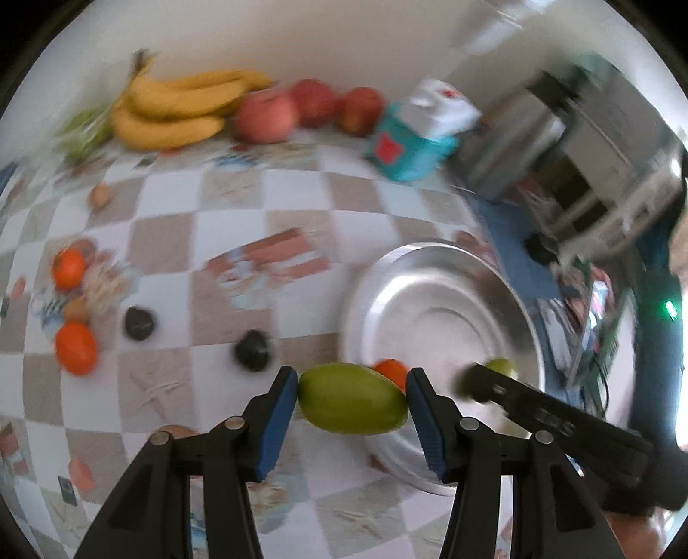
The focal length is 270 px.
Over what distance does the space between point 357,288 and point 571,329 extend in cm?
34.9

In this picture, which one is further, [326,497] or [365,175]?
[365,175]

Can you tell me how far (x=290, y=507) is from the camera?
143mm

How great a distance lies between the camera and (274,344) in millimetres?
189

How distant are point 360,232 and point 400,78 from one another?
1.098 ft

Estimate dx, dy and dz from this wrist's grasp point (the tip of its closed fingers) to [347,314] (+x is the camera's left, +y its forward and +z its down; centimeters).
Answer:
(0.1, 5.2, -2.6)

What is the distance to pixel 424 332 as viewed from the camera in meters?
0.238

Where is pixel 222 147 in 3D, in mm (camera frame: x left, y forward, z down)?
(149, 247, -183)

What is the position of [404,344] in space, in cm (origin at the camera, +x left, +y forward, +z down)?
(-4.9, 22.5, 3.6)

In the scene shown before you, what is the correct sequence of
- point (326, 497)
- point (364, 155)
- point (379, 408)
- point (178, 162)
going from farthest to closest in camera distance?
point (364, 155), point (178, 162), point (326, 497), point (379, 408)

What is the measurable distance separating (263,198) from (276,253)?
6.5 cm

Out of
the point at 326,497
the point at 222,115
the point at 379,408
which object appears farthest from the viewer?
the point at 222,115

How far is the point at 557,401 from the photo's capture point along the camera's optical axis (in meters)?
0.081

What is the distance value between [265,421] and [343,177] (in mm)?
277

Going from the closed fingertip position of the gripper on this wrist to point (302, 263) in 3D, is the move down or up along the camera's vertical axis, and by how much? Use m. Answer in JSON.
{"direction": "up", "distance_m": 0.068}

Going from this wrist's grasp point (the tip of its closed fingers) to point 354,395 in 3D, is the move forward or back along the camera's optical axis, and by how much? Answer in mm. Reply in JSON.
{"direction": "back", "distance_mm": 23}

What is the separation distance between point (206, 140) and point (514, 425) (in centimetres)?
47.8

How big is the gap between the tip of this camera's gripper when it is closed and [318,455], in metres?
0.085

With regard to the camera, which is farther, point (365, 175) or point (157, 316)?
point (365, 175)

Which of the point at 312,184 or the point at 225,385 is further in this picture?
the point at 312,184

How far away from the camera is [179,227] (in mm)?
194

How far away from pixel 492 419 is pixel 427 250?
186 mm

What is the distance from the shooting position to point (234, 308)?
18.8 cm

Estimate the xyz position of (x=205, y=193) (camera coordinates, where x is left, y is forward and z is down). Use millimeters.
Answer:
(140, 215, -106)

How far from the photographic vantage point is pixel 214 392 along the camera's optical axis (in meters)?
0.160

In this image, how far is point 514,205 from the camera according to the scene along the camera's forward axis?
0.445 m

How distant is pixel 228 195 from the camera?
0.730 feet
